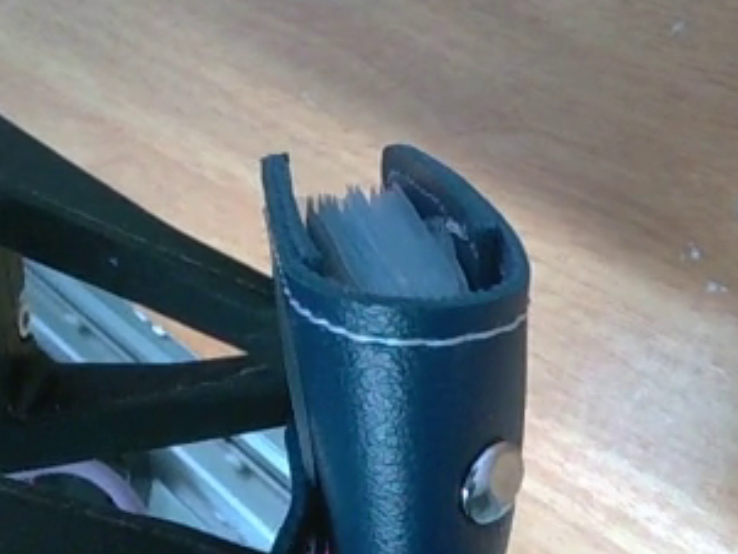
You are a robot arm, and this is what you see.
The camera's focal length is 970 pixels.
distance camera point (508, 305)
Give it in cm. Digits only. 7.0
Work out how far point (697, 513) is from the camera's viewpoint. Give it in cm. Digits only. 20.2
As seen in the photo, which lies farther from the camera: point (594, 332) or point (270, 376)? point (594, 332)
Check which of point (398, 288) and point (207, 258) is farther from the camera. point (207, 258)
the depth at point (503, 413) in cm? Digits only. 7.4
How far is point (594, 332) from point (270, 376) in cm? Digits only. 9.1
